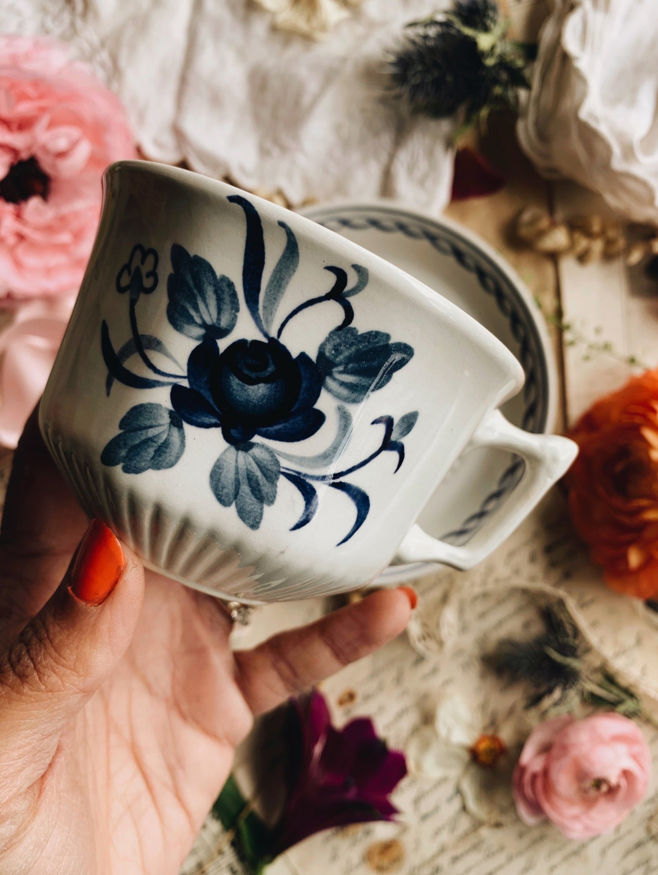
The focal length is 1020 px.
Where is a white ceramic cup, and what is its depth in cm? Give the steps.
Position in the image: (272, 397)
Endpoints: (75, 305), (522, 515)
Apparent size = sqrt((522 - 75)**2 + (515 - 305)**2) = 494 px
Real size ~ 9.2 cm
Depth = focal length * real size / apparent size = 1020 * 9.2 / 494 = 19.0 cm
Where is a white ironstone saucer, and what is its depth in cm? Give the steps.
Position in the image: (495, 312)
Endpoints: (432, 218), (495, 507)
Apparent size = sqrt((495 - 432)**2 + (507 - 218)**2) = 296 px
Real size ~ 8.4 cm
Depth = focal length * real size / apparent size = 1020 * 8.4 / 296 = 28.9 cm
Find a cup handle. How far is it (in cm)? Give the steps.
Position in the image: (509, 512)
Endpoints: (436, 561), (553, 435)
Apparent size = sqrt((553 - 436)**2 + (561 - 435)**2) = 172 px
Real size ~ 3.7 cm
Depth = focal length * real size / apparent size = 1020 * 3.7 / 172 = 21.9 cm
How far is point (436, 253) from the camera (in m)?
0.292
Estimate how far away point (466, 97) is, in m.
0.286
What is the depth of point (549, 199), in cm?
31.3
